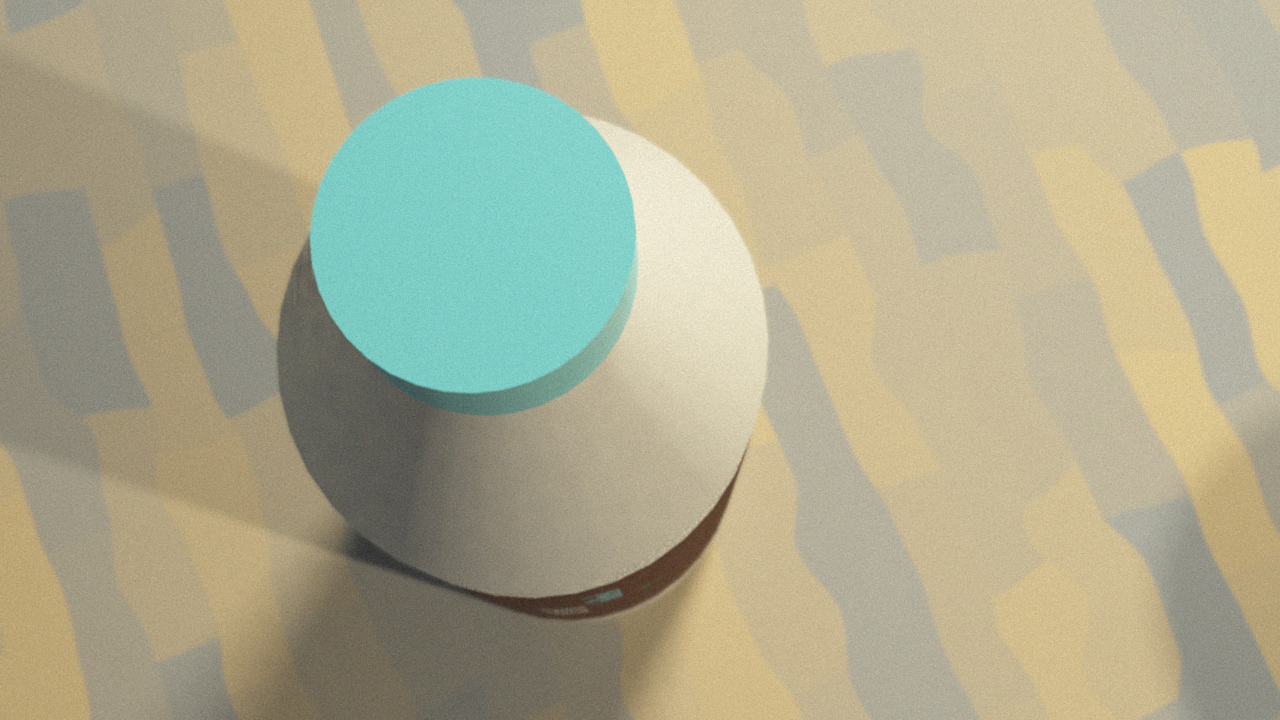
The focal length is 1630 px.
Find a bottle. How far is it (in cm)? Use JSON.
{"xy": [507, 333], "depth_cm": 14.8}
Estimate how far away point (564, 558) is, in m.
0.189
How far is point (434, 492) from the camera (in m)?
0.180
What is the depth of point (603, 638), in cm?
30.7
